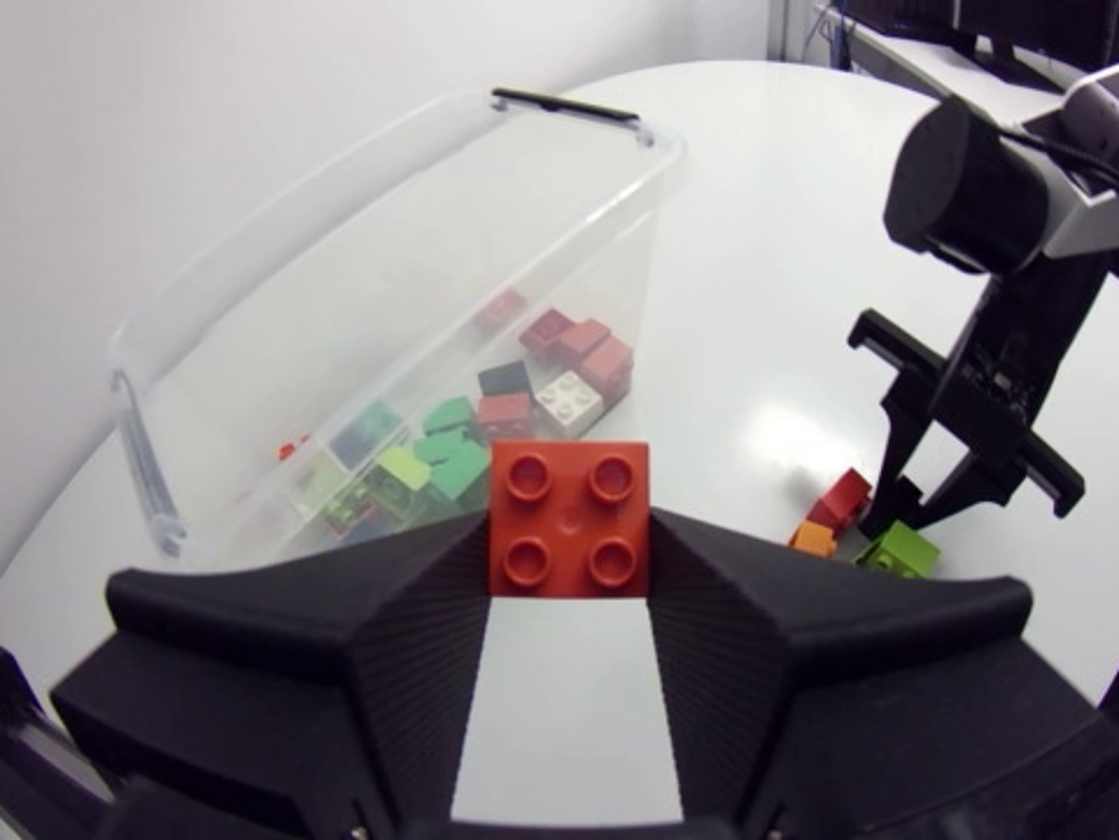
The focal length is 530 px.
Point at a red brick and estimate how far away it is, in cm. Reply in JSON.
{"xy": [569, 514], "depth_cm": 9.5}
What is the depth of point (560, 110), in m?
0.266
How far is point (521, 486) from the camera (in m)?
0.097
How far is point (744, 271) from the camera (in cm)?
42.5
